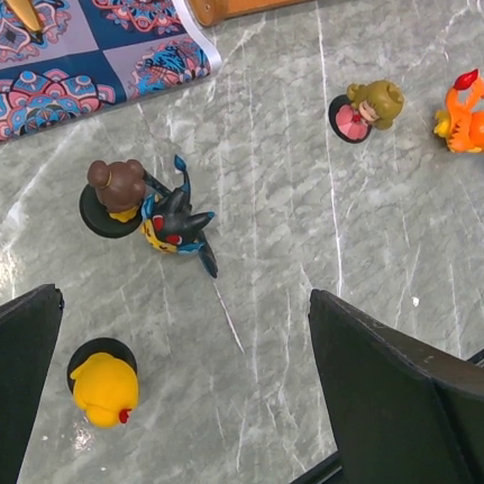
Prompt: What advance is still needed to bring the fingertips level with the yellow toy located at x=102, y=377?
Response: Roughly 0.02 metres ahead of the tips.

Prompt: Is the gripper currently to the right of the yellow toy located at x=102, y=377, so that it must move left? Answer yes or no.
Response: Yes

Prompt: Determine whether the orange creature is within 0.2 metres of the end-effector fingertips. Answer yes or no.
Response: No

